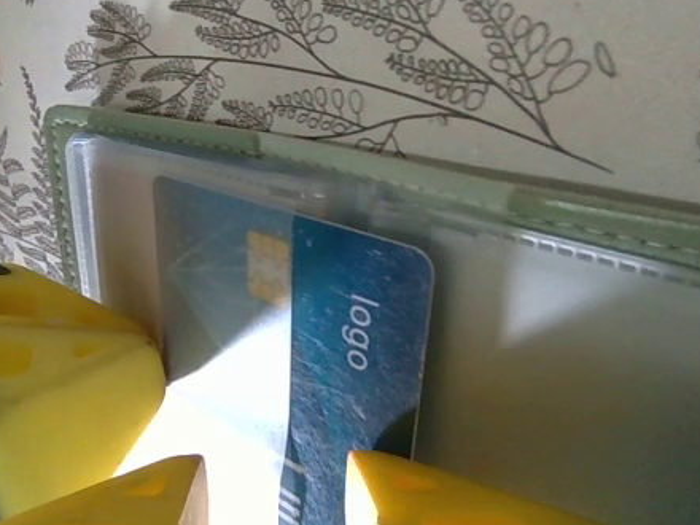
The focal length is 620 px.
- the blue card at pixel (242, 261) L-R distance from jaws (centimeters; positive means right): -0.6
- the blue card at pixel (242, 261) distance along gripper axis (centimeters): 2.8
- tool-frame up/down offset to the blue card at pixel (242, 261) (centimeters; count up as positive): 2.3
